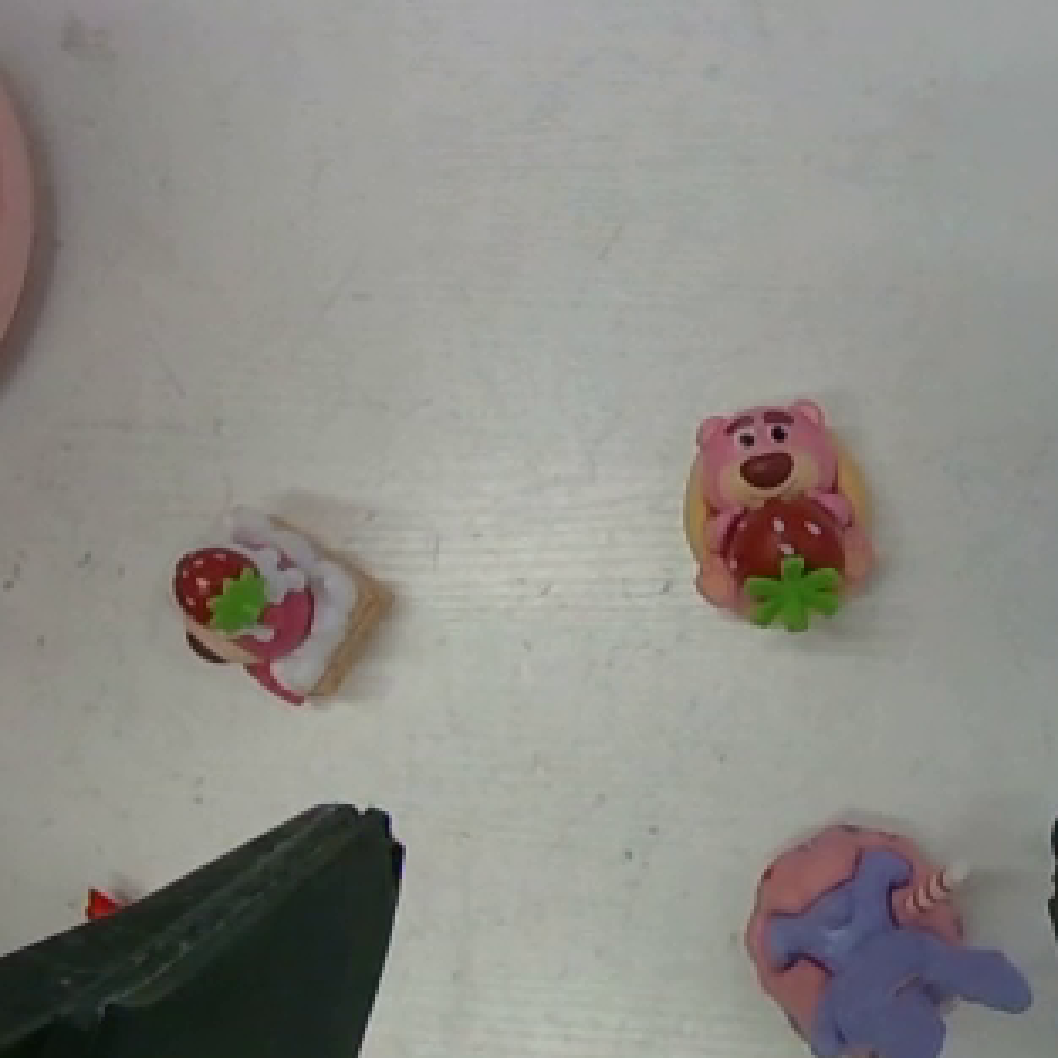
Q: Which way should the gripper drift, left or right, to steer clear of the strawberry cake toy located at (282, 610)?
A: right
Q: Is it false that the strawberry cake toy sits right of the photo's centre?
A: yes
